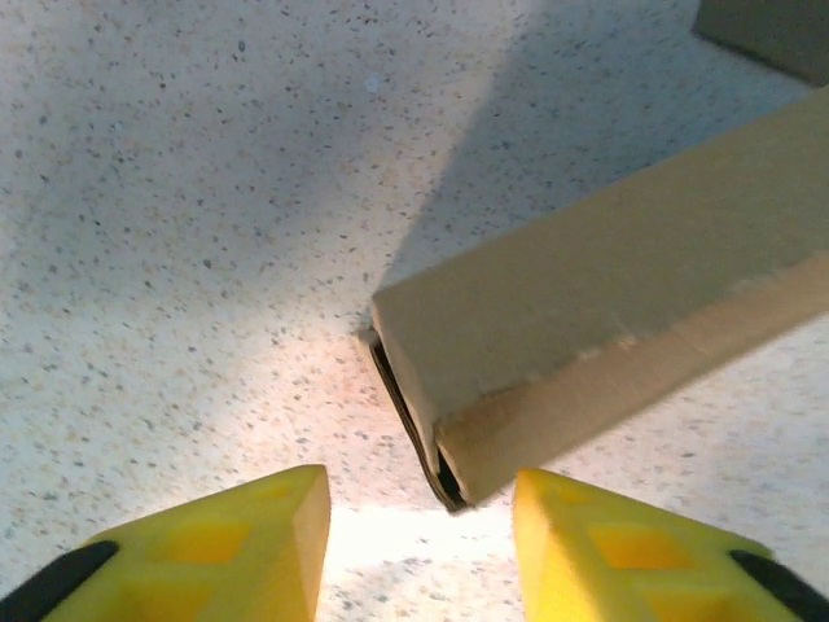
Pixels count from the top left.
<question>Tell me how to nudge the arm so it's aiming right at the cardboard at (784, 33). I need it in m. Round it.</question>
<answer>right 0.19 meters, up 0.08 meters</answer>
<question>How far forward is the cardboard at (784, 33), measured from the fingertips along where the gripper points? I need it in m. Round it.</question>
<answer>0.25 meters</answer>
